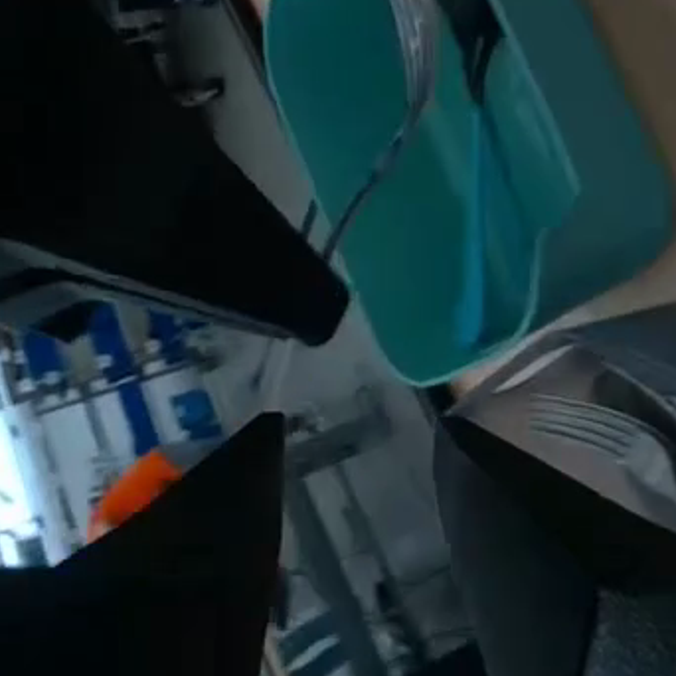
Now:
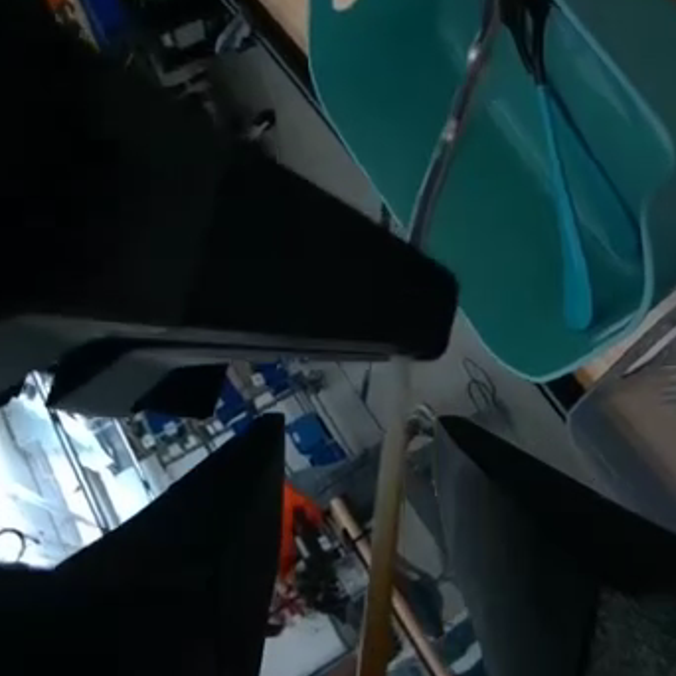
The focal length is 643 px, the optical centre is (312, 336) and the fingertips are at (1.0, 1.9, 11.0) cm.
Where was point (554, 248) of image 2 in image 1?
[458, 266]
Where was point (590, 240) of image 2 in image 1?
[491, 265]
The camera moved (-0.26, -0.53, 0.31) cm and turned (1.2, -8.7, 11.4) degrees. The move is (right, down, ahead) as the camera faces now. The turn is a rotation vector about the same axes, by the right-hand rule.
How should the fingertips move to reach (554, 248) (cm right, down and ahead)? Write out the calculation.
In image 1: (458, 266)
Lens distortion: small, but the shift is too small to rely on once the turn is undone
Depth by eye ≈ 32.1 cm
Right of the camera = (x - centre x) · depth / focal length = (554 - 312) · 32.1 / 643 = 12.1 cm
Down from the camera = (y - centre y) · depth / focal length = (248 - 336) · 32.1 / 643 = -4.4 cm
From the fingertips = (right, down, depth) - fingertips = (12.1, -4.4, 32.1) - (1.0, 1.9, 11.0) = (11.1, -6.3, 21.1) cm
Between the fingers? no
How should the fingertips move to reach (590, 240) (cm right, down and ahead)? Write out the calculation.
In image 1: (491, 265)
Lens distortion: small, but the shift is too small to rely on once the turn is undone
Depth by eye ≈ 31.4 cm
Right of the camera = (x - centre x) · depth / focal length = (590 - 312) · 31.4 / 643 = 13.6 cm
Down from the camera = (y - centre y) · depth / focal length = (240 - 336) · 31.4 / 643 = -4.7 cm
From the fingertips = (right, down, depth) - fingertips = (13.6, -4.7, 31.4) - (1.0, 1.9, 11.0) = (12.6, -6.6, 20.4) cm
Between the fingers? no
